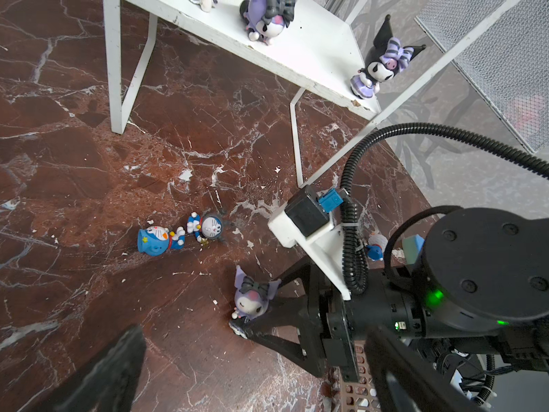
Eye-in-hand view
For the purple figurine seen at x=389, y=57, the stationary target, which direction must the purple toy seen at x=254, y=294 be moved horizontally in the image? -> right
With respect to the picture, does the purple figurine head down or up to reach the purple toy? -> down
